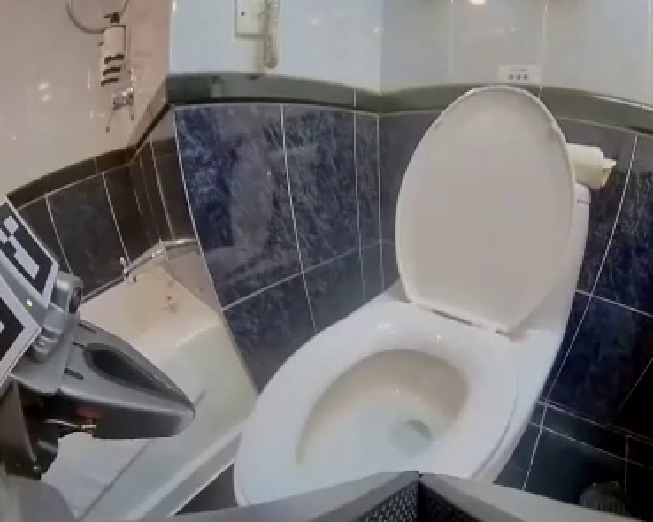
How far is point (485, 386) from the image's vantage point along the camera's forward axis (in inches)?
12.11

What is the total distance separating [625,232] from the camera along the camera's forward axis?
0.373 metres

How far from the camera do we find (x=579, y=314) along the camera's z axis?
0.481 metres

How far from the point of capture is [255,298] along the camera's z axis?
68.3 centimetres

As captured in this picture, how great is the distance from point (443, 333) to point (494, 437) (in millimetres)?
233

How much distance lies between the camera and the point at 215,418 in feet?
2.191

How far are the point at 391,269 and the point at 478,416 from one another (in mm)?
727

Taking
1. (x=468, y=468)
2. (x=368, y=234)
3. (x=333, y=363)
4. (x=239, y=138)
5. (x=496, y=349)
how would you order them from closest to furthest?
(x=468, y=468), (x=496, y=349), (x=333, y=363), (x=239, y=138), (x=368, y=234)

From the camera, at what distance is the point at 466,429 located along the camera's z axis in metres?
0.254

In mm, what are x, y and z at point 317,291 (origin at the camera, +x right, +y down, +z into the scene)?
(-28, 87, 814)

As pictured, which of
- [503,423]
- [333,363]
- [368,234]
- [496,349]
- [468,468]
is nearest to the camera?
[468,468]

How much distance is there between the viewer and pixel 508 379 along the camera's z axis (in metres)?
0.299

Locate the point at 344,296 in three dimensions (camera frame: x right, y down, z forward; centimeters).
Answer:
(5.5, 11.5, 89.6)

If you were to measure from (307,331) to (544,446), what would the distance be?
0.797 m

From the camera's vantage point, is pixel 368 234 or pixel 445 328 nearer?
pixel 445 328

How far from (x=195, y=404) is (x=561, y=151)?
940 mm

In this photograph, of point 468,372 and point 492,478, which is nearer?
point 492,478

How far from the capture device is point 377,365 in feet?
1.607

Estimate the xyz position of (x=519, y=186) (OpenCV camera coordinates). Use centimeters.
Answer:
(31.7, -15.1, 39.4)

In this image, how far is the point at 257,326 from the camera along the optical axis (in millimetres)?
695

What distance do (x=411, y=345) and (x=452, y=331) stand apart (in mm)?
84

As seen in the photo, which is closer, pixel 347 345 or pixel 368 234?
pixel 347 345

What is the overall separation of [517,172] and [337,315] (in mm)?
671
